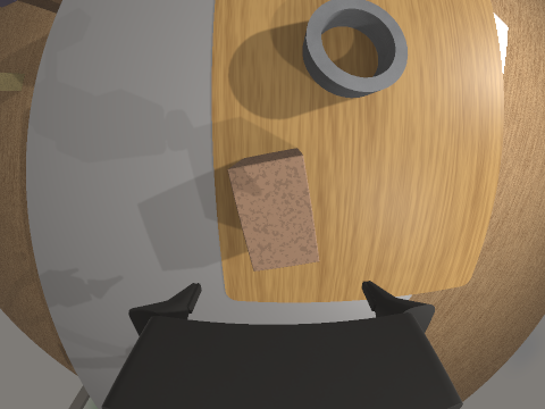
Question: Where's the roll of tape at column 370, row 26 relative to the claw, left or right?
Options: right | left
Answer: right

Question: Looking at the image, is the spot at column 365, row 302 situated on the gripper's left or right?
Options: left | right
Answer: right

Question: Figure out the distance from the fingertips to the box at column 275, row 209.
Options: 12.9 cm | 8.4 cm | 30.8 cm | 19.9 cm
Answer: 8.4 cm

